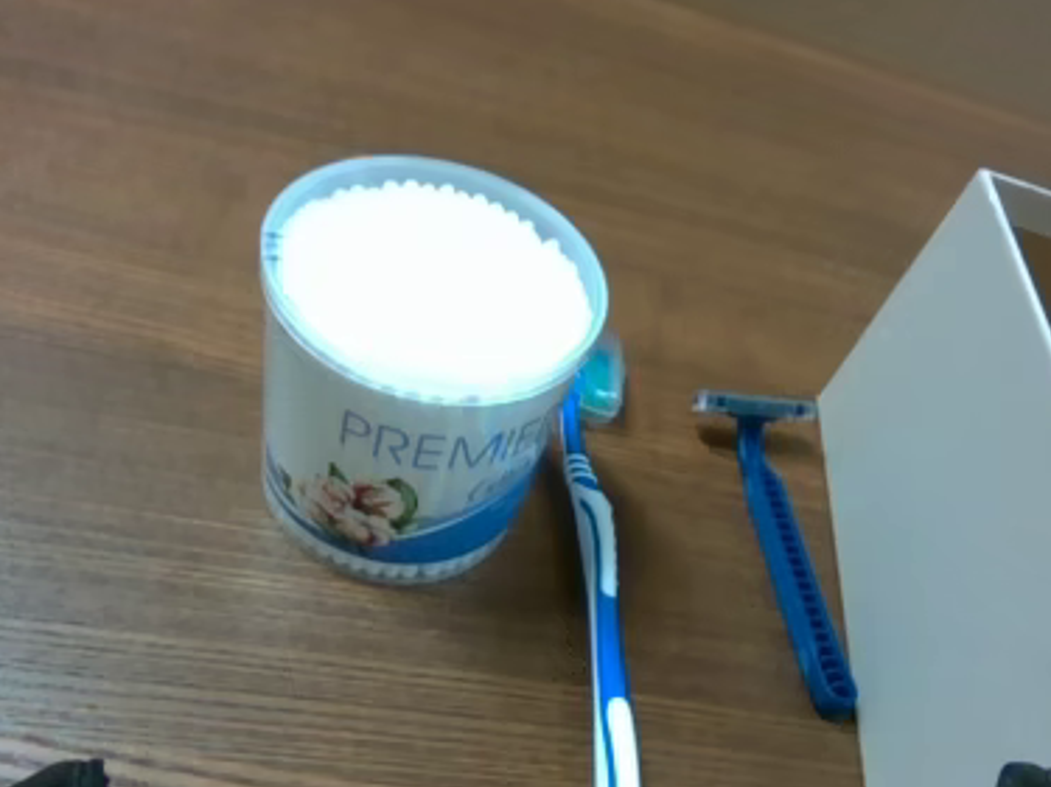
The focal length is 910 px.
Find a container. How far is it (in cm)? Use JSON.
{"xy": [418, 457], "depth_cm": 20.6}
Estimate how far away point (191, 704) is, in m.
0.216
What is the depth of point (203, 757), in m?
0.209
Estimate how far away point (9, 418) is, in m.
0.250
